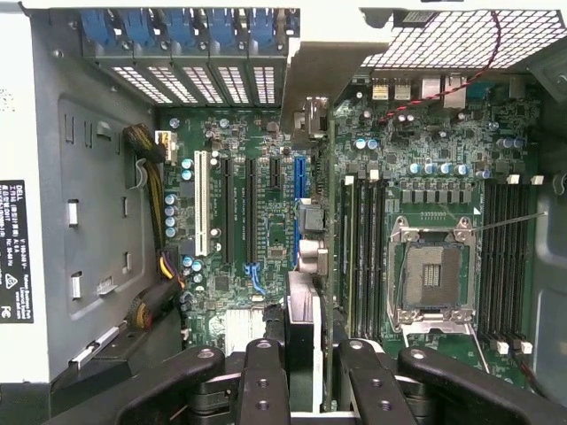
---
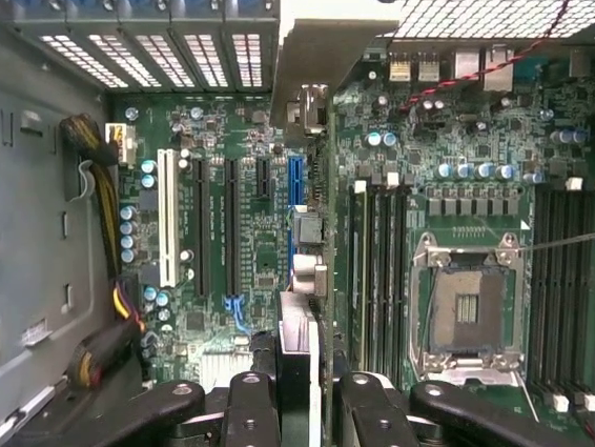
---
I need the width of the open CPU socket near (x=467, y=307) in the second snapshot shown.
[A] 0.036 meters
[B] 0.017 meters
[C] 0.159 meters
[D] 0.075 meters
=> [D] 0.075 meters
